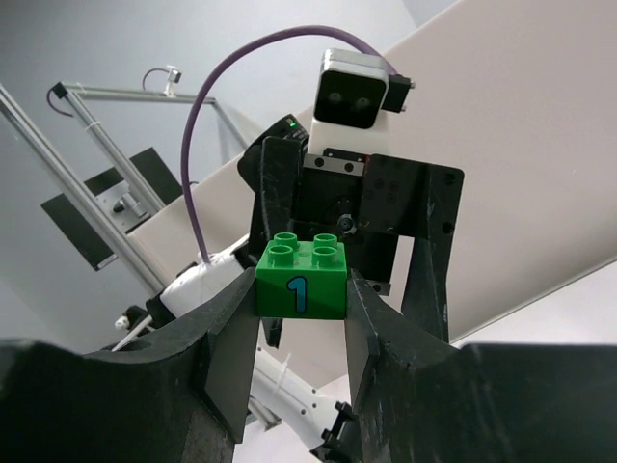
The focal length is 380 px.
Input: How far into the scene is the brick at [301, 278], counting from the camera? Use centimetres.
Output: The depth is 13.0 centimetres.
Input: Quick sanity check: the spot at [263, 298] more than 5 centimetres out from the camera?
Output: Yes
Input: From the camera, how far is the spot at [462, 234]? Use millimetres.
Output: About 764 millimetres.
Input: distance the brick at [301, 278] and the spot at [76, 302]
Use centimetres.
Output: About 280.7 centimetres, straight-line.
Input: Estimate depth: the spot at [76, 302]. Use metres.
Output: Its depth is about 2.424 metres.
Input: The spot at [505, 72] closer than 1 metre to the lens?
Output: Yes
